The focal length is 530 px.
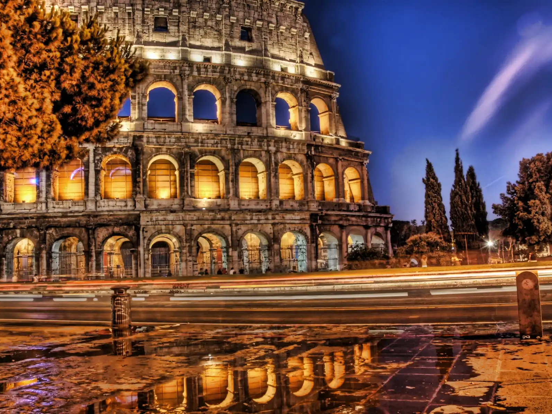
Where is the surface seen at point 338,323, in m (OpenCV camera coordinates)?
(1.24, 2.32, 10.45)

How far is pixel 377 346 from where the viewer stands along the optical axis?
752cm

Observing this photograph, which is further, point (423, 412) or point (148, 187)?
point (148, 187)

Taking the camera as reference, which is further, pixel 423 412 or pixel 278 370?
pixel 278 370

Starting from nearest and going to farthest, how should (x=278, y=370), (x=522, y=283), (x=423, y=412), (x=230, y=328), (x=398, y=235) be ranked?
(x=423, y=412) → (x=278, y=370) → (x=522, y=283) → (x=230, y=328) → (x=398, y=235)

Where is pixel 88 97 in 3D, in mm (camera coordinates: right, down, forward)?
(-4517, -2632, 12795)

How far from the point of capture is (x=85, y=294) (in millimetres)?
25531

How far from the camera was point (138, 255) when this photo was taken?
1270 inches

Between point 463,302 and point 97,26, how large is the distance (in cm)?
1130

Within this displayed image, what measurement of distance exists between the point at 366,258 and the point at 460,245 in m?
14.8

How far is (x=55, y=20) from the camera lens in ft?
39.2

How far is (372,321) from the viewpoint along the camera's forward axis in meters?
10.4

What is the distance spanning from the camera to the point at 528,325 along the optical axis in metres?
7.37

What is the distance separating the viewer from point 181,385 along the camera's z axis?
228 inches

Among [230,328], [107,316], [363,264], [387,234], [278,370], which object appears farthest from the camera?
[387,234]

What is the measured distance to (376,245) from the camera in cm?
4027

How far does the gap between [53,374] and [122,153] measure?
2769cm

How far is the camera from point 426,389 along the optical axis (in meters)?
5.02

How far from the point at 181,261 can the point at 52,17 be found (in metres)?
22.1

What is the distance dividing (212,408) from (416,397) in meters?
1.87

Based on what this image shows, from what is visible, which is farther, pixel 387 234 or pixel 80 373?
pixel 387 234

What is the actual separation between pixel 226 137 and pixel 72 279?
1286 cm

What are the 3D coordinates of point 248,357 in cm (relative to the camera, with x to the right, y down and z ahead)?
(-38, 206, 720)
